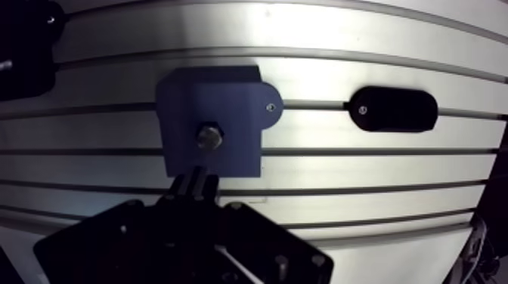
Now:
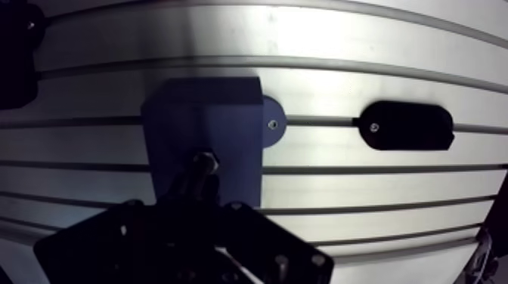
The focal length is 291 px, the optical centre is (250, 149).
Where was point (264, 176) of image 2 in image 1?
[263, 157]
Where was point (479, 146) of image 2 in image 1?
[466, 130]
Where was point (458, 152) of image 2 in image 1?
[446, 135]
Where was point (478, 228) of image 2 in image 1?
[471, 213]
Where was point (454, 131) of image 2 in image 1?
[441, 115]
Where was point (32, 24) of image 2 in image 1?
[53, 19]
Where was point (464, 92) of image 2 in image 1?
[448, 78]
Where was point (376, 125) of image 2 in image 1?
[365, 108]
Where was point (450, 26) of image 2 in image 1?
[431, 18]
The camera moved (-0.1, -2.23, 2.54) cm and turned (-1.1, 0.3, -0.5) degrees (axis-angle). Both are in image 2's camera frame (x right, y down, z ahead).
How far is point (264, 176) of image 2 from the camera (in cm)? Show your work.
Match in image 1: (263, 157)
Lens distortion: small
Corrected for the turn = (263, 157) rotated by (1.1, -0.3, 0.5) degrees = (261, 152)
Shift in y = 152 − 176 = -24 px
Pixels from centre = 152 − 149 = 3 px
Depth = (focal length × move down − pixels from centre × move ahead) ÷ shift = (291 × (-2.23) − 3 × 2.54) ÷ (-24) = (-648.93 − 7.62) ÷ (-24) = -656.55 ÷ (-24) = 27.4 cm
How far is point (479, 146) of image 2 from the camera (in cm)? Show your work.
Match in image 1: (466, 130)
Lens distortion: too large to triangulate
Depth by eye ≈ 25.7 cm
